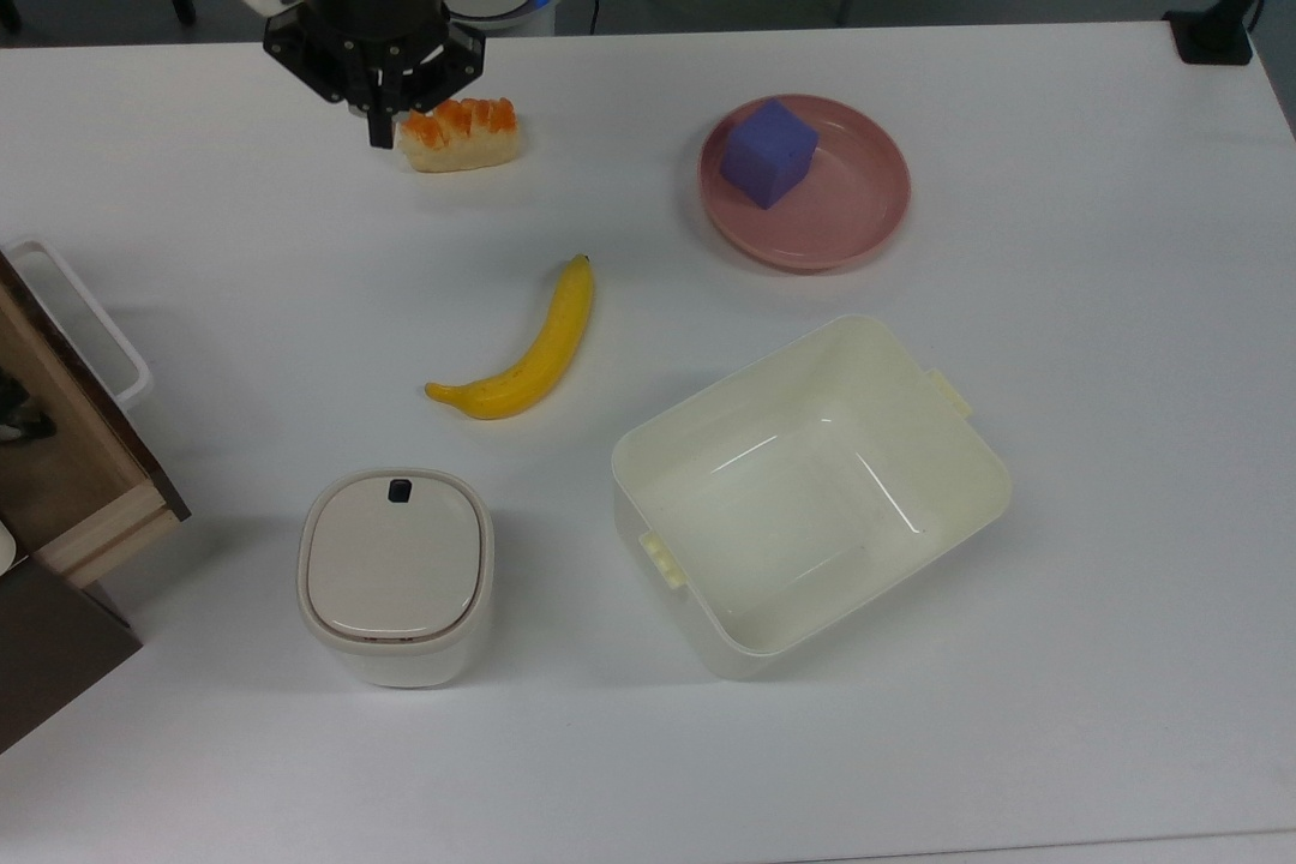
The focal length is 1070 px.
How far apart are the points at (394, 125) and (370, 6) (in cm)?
13.8
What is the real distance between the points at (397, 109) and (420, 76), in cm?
2.5
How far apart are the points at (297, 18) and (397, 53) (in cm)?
5.9
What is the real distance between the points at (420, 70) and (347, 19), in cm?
10.1
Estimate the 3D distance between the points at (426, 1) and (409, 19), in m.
0.013
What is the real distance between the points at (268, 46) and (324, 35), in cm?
3.5
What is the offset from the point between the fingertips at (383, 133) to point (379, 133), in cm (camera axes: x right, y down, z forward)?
-0.1, 0.3, -1.0
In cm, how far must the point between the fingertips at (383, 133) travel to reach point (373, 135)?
1.7
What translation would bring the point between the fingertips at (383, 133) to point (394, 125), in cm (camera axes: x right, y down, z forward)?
1.0, 0.0, -2.0
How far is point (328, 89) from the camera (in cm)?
64.2
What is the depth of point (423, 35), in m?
0.597
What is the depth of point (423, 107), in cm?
65.1
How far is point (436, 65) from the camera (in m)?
0.640
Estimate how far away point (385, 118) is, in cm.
66.7
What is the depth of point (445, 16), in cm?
60.6
